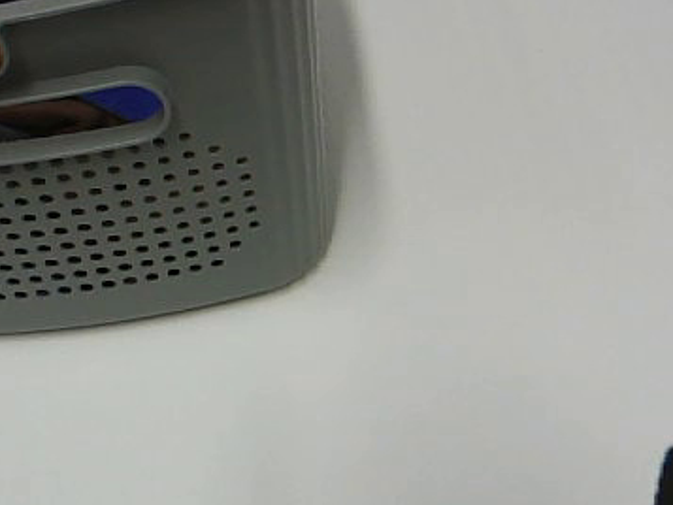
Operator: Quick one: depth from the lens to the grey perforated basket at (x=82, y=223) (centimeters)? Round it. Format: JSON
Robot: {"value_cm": 39}
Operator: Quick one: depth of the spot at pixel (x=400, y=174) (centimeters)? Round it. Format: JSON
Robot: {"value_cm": 51}
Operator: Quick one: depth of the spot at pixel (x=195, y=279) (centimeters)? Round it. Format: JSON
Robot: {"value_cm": 43}
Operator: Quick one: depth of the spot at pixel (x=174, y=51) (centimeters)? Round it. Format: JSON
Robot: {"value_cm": 33}
